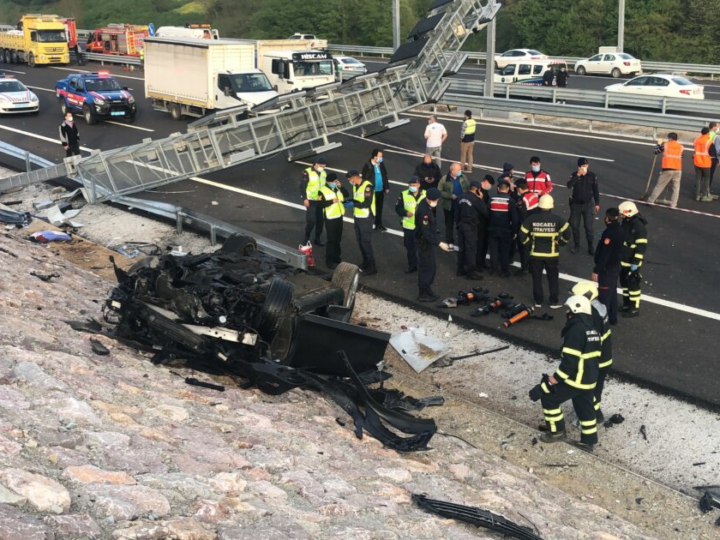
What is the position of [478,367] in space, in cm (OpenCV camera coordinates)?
(155, 127, 1115)

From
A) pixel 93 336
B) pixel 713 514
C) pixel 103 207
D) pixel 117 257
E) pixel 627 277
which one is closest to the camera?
pixel 713 514

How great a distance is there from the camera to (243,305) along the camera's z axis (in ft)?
31.4

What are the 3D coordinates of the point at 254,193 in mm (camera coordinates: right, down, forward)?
(-2503, -1814, 20137)

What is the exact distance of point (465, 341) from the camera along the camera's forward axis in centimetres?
1188

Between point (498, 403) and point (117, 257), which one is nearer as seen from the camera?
point (498, 403)

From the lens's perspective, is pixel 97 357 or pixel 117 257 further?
pixel 117 257

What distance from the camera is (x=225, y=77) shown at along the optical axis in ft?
90.2

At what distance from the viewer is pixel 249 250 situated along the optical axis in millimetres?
11840

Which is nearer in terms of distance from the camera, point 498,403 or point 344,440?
point 344,440

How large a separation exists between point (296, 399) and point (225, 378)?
2.76ft

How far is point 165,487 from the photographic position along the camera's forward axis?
611 centimetres

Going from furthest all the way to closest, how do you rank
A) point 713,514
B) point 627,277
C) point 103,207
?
point 103,207 → point 627,277 → point 713,514

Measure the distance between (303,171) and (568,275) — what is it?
32.5 feet

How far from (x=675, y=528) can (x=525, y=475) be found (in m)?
1.42

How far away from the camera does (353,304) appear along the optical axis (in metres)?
12.3

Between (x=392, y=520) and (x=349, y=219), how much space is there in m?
11.7

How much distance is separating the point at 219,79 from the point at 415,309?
17.1m

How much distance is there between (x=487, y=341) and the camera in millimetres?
11811

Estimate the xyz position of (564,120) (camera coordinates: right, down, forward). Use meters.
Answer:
(6.97, -5.10, 29.14)

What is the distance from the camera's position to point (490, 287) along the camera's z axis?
1375 cm

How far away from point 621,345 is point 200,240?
840 cm

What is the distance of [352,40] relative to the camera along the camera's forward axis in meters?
62.3
